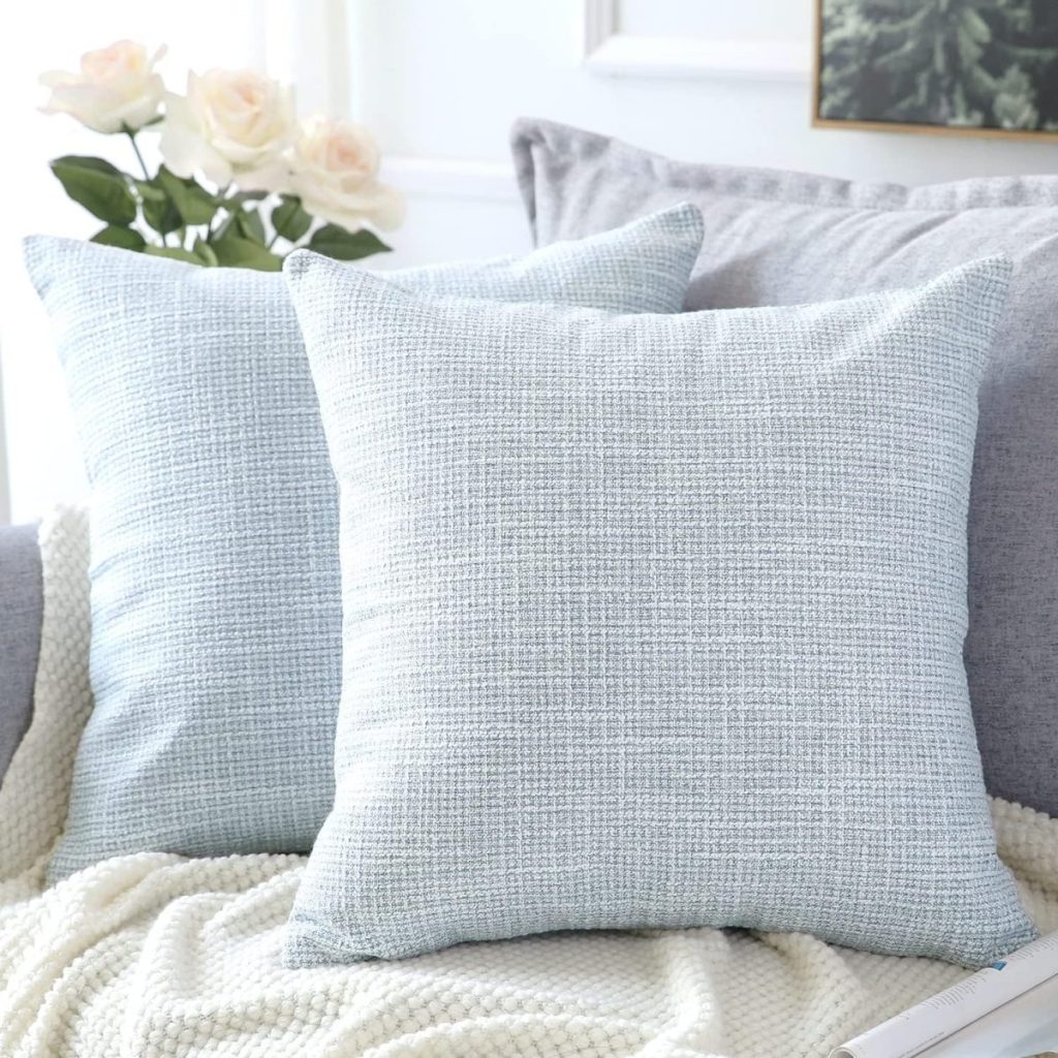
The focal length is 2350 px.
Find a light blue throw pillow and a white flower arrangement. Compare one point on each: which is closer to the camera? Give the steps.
Light blue throw pillow: pixel (651, 623), depth: about 132.0 cm
White flower arrangement: pixel (221, 167), depth: about 170.3 cm
Compare the depths: 132.0 < 170.3
Closer to the camera: light blue throw pillow
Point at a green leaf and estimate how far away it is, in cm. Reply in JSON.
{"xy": [96, 187], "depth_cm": 175.6}
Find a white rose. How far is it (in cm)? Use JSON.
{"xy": [229, 128], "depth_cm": 169.7}
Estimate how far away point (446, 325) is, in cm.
137.8
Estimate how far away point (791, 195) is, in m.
1.633
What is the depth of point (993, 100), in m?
1.739
